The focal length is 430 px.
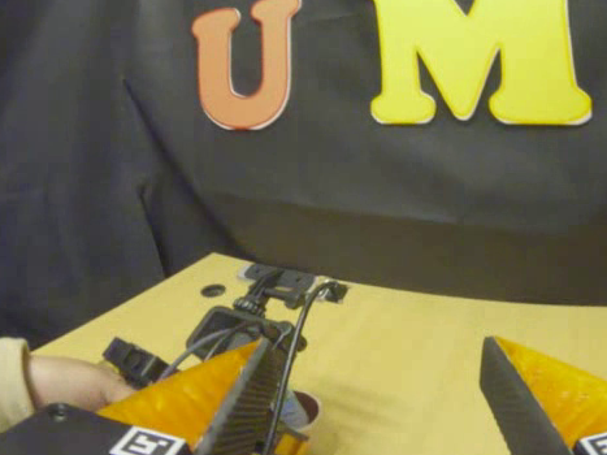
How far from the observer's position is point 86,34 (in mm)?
904

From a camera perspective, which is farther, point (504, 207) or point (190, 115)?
point (190, 115)

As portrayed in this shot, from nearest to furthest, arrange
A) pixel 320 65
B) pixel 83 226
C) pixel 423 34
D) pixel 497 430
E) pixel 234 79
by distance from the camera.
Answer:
1. pixel 497 430
2. pixel 423 34
3. pixel 320 65
4. pixel 234 79
5. pixel 83 226

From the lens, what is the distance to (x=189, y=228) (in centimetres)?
108.5

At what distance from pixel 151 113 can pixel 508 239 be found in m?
0.881

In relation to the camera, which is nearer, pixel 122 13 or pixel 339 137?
pixel 339 137

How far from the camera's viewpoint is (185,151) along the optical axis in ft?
3.212

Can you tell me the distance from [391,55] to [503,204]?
0.327 meters

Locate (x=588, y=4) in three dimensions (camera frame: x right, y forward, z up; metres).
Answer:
(0.369, 0.381, 0.328)

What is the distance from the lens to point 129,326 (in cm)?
76.0

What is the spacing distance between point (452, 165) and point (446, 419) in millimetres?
423

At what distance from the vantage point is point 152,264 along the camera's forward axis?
3.854 ft

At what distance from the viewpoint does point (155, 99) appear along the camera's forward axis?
0.961 meters

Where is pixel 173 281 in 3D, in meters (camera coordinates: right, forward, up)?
(-0.303, 0.935, -0.147)

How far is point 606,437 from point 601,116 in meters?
0.541

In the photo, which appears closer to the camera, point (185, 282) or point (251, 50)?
point (251, 50)

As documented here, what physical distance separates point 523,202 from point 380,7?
42.6cm

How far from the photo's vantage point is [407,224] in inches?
27.40

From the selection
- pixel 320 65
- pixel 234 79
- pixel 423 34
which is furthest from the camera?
pixel 234 79

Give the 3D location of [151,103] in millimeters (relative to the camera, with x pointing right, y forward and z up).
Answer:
(-398, 971, 336)

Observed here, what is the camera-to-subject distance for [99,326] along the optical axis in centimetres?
76.4

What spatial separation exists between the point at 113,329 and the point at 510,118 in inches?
32.41

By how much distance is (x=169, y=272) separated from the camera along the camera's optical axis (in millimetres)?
1226
